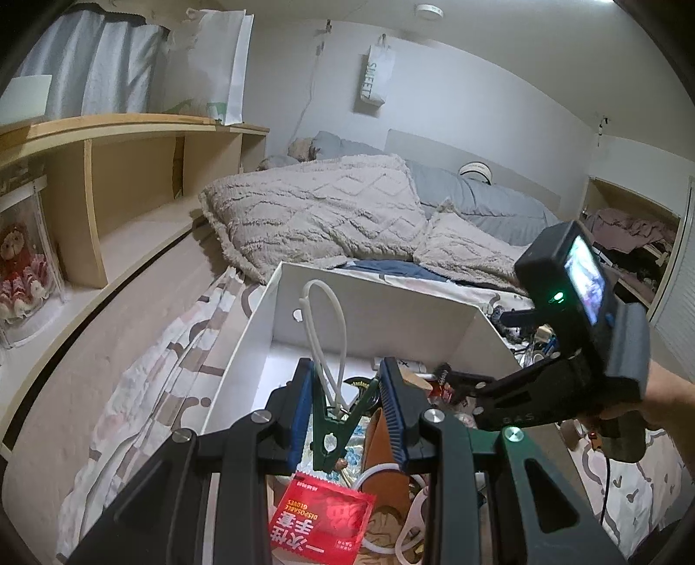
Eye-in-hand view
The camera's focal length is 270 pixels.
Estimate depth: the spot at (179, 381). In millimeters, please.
230 millimeters

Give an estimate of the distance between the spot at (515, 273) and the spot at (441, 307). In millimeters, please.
202 millimeters

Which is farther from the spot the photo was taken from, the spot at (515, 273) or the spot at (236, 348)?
The spot at (236, 348)

